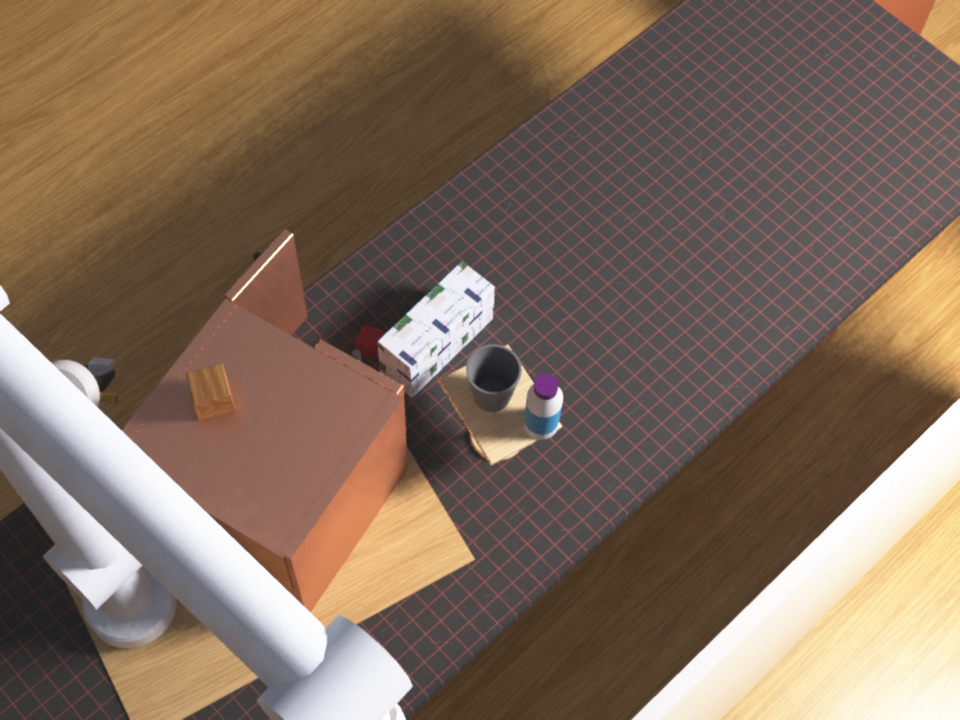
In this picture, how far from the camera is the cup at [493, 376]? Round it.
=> That's 1.9 meters.
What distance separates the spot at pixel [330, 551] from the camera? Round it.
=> The depth is 1.8 meters.
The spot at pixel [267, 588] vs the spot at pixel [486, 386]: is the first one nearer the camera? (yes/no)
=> yes
